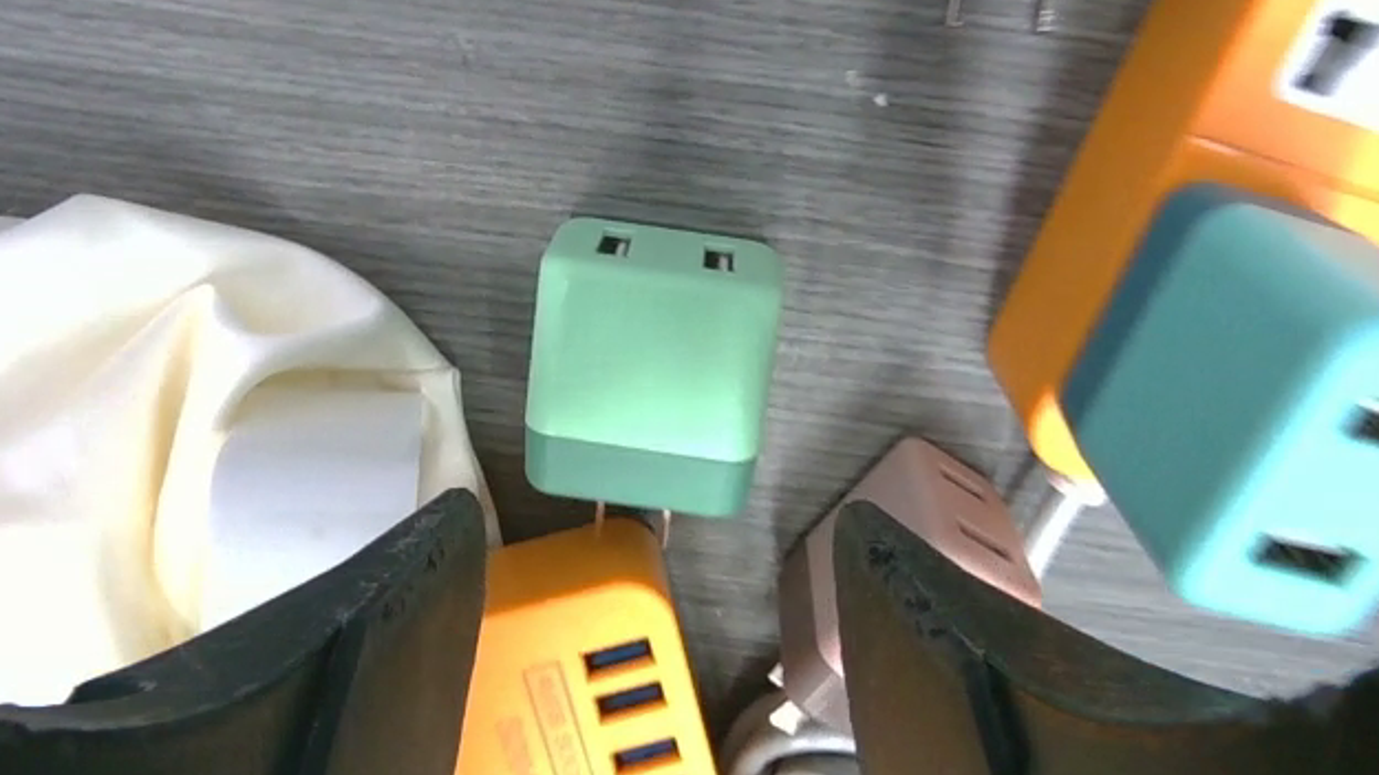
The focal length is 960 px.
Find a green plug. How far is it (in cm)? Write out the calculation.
Position in the image: (651, 354)
Endpoints: (631, 507), (669, 227)
Apparent size = sqrt((669 - 631)**2 + (507 - 227)**2) = 283 px
Physical size ~ 5.0 cm
Depth = focal length * physical size / apparent size = 960 * 5.0 / 283 = 17.0 cm
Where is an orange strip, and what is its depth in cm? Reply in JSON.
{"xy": [585, 718], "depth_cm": 17.7}
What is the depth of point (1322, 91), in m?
0.125
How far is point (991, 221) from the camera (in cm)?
16.8
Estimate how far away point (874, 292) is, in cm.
17.7
